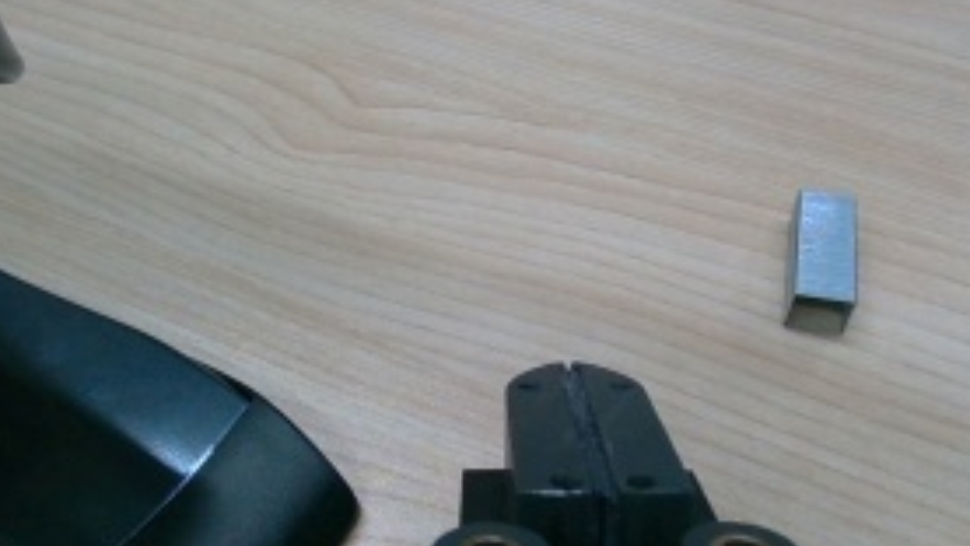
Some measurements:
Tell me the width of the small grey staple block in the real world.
1.4cm
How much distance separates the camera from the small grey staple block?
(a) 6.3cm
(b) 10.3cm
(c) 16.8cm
(c) 16.8cm
